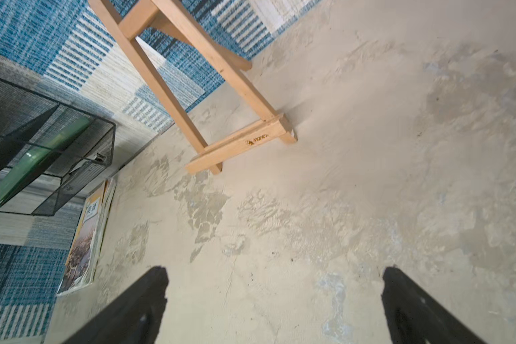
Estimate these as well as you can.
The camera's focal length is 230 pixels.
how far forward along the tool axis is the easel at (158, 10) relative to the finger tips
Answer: 9.3 inches.
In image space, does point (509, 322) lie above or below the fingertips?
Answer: In the photo, point (509, 322) is below the fingertips.
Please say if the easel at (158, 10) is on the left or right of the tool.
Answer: Looks like left.
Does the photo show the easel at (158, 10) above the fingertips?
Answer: Yes.
